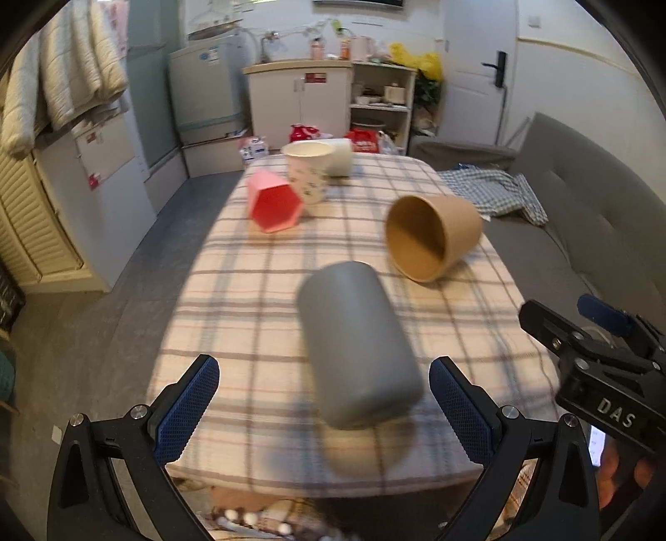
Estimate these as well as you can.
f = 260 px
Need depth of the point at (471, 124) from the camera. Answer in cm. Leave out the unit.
125.3
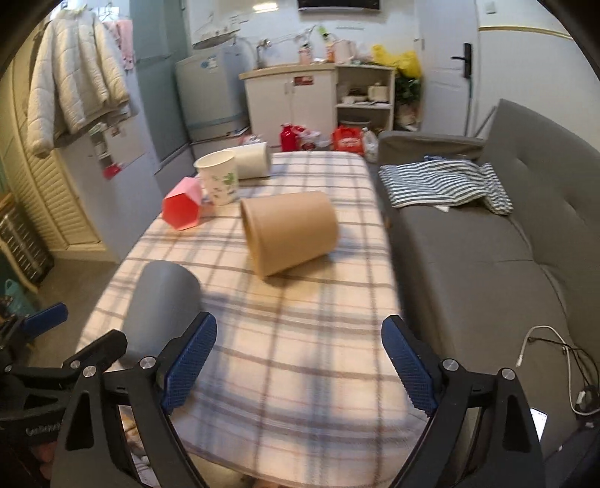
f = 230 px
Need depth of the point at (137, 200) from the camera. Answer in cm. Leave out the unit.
118.5
